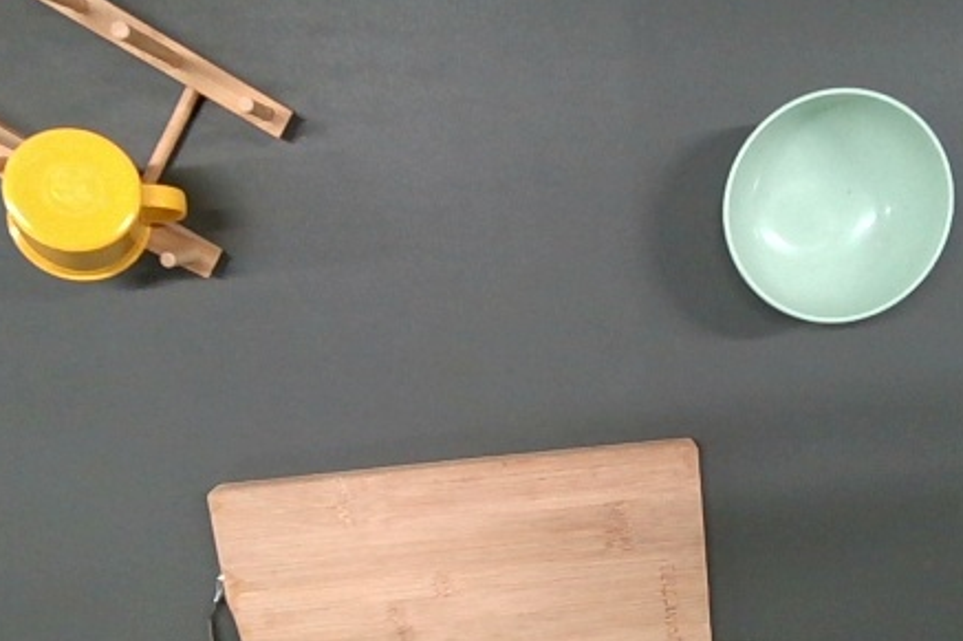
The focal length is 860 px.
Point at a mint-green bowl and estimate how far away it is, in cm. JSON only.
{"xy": [838, 197], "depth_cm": 53.6}
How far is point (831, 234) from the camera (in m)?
0.541
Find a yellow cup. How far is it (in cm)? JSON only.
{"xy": [80, 203], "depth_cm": 44.7}
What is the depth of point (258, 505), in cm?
57.7
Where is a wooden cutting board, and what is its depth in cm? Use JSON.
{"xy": [461, 622], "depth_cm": 59.0}
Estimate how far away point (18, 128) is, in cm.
54.4
